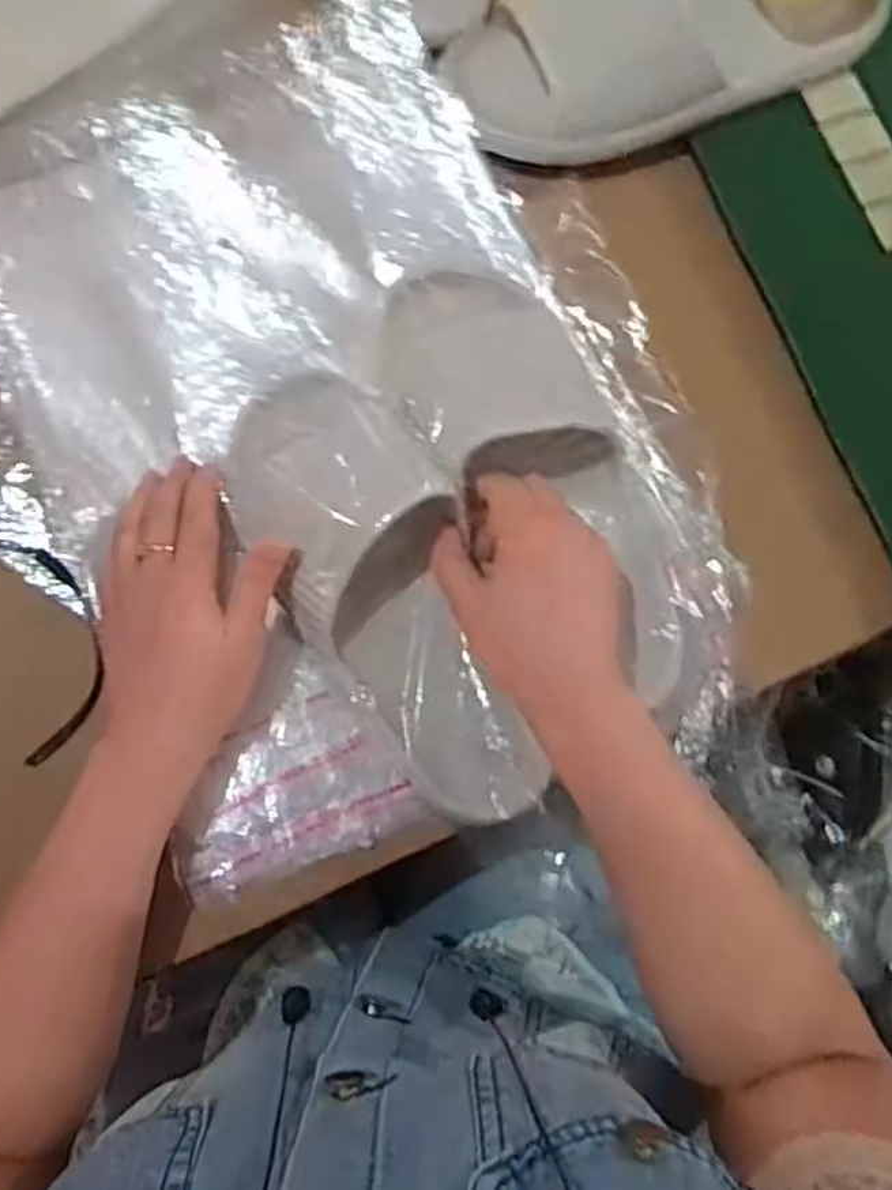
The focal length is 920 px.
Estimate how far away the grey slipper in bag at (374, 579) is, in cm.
48.1
